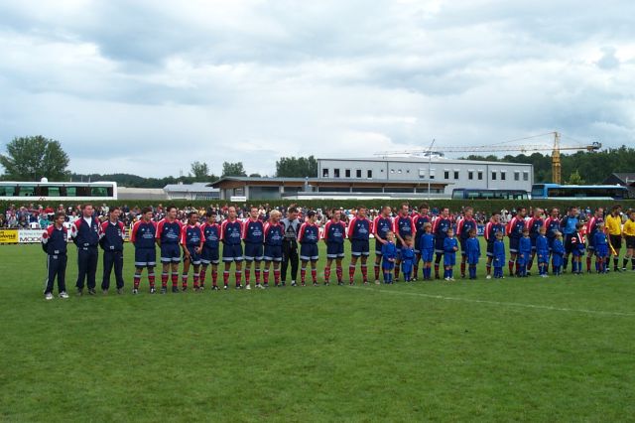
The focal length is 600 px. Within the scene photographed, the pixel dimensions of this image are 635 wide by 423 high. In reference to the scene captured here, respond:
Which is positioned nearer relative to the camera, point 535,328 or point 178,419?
point 178,419

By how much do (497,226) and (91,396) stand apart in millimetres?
13407

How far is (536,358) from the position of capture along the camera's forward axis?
8.03 m

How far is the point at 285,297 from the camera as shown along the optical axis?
13.6 meters

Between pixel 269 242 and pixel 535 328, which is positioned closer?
pixel 535 328

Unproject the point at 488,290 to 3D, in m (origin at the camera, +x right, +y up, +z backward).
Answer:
(4.15, -1.91, -14.59)

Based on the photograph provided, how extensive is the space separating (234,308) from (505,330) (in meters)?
5.29

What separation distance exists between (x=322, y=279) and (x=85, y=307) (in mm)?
7181

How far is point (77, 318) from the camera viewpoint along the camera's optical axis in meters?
11.1

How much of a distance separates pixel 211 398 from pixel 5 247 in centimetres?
2943

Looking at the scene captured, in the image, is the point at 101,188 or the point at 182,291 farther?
the point at 101,188

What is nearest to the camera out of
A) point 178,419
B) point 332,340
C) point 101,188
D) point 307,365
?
point 178,419

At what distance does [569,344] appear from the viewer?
8852mm

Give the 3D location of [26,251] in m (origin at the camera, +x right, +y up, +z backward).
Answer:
(-13.73, -1.89, -28.36)

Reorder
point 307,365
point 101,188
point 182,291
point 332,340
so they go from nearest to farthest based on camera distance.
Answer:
point 307,365, point 332,340, point 182,291, point 101,188

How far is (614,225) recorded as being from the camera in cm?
1966

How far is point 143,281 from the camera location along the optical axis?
17.1 meters

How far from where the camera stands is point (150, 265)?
14.4 metres

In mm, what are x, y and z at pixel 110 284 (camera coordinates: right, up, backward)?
(-5628, -1984, -16359)

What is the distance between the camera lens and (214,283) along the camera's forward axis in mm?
15023

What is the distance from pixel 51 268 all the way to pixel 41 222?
2608cm

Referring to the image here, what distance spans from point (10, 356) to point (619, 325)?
31.3ft

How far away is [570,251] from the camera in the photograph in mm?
18859
